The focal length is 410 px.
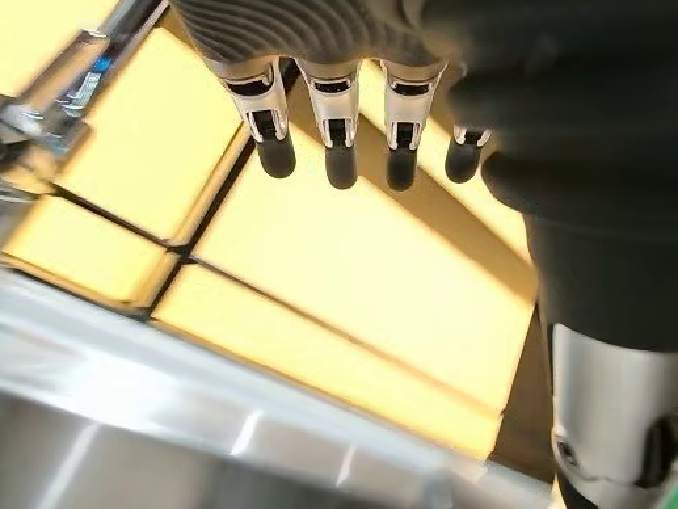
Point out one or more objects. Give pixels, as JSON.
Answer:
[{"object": "tap", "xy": [42, 80]}, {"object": "yellow window panes", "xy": [323, 265]}]

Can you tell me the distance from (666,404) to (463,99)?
58 millimetres

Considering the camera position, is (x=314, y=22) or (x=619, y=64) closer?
(x=619, y=64)

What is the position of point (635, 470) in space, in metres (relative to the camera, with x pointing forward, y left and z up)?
(0.070, -0.052, -0.038)

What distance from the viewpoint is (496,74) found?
5.6 cm

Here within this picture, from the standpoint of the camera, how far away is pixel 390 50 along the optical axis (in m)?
0.08

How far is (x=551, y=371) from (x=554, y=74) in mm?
55

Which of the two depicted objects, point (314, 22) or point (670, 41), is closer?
point (670, 41)

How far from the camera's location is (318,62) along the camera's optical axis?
0.291 feet

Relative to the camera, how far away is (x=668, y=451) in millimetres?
66

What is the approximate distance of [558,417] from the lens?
7.8 centimetres

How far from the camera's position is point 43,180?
0.30 m

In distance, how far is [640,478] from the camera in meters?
0.07

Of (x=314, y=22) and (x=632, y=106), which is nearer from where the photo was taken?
(x=632, y=106)

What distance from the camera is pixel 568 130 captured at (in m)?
0.05

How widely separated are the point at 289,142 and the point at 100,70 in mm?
237

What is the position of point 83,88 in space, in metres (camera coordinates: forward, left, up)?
(0.302, 0.181, 0.118)
